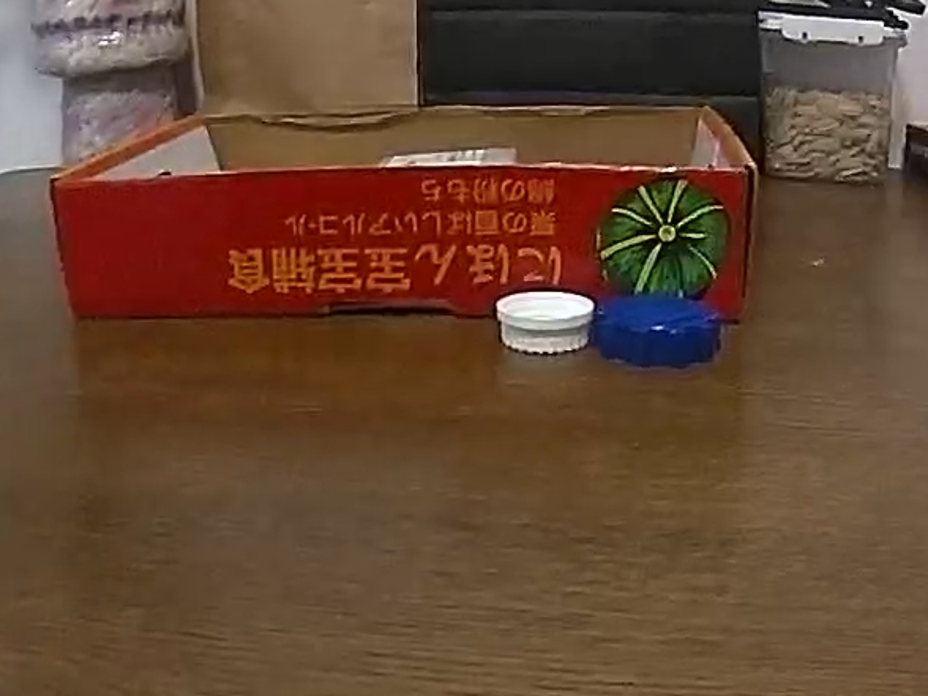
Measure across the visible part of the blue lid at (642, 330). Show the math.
Physical span ≈ 5.3 cm
Edges: (592, 330), (720, 330)
Span in pixels = 720 − 592 = 128 px
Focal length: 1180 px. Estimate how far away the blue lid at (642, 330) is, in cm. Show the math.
Depth = focal length × physical span ÷ span in pixels = 1180 × 5.3 ÷ 128 = 48.9 cm
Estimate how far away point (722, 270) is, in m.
0.495
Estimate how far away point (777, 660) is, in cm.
27.6
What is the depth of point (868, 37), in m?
0.747
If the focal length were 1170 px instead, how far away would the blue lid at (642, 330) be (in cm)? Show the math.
Depth = focal length × physical span ÷ span in pixels = 1170 × 5.3 ÷ 128 = 48.4 cm
